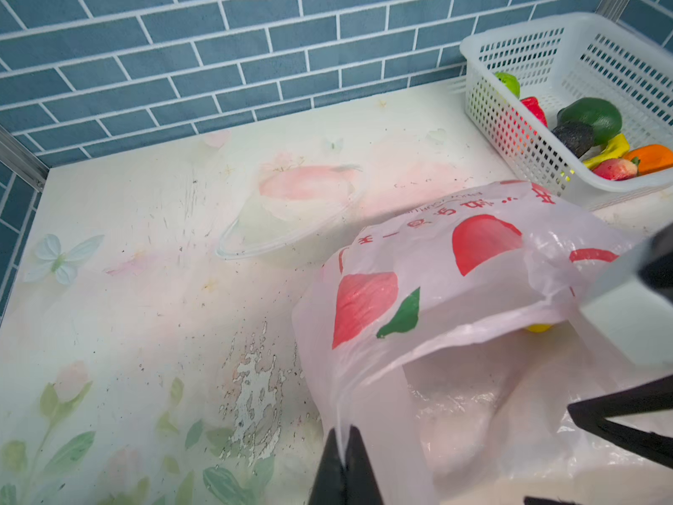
distance camera to pixel x=44, y=168: 55 cm
distance between pixel x=431, y=102 and pixel x=49, y=31: 61 cm
lens-to-pixel x=186, y=178 distance: 51 cm
pixel x=535, y=41 depth: 52 cm
pixel x=186, y=178 / pixel x=157, y=251 distance: 14 cm
